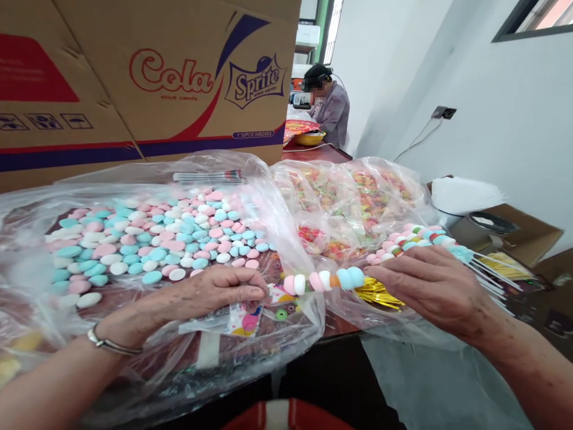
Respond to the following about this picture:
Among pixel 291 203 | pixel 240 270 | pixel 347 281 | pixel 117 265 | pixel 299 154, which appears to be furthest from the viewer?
pixel 299 154

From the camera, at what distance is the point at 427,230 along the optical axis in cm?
35.6

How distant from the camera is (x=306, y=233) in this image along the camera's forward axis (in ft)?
1.244

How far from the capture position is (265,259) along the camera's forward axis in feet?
1.259

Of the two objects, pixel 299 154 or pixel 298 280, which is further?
pixel 299 154

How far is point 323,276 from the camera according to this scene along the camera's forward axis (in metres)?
0.211

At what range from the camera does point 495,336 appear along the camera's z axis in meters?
0.147

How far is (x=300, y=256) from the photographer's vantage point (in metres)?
0.320

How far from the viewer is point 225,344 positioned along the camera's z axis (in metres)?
0.260

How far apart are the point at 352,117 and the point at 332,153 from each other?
144.1cm

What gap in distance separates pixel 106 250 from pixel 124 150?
278 millimetres

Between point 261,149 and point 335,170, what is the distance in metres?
0.270

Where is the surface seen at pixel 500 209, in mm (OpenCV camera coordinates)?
(781, -28, 639)

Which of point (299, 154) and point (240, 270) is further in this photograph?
point (299, 154)

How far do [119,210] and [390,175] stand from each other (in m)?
0.703

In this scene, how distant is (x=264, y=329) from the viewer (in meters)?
0.276

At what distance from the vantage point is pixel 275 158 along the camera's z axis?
671mm

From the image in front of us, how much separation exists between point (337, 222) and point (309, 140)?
2.715ft

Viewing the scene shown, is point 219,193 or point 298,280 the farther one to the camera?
point 219,193

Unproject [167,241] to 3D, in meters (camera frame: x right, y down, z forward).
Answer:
(-0.221, 0.066, 0.366)

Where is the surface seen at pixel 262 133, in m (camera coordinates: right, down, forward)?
(-0.071, -0.331, 0.578)

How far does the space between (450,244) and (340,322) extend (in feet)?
0.853

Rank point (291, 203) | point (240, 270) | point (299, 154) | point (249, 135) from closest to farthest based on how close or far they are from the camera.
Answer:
point (240, 270) → point (291, 203) → point (249, 135) → point (299, 154)
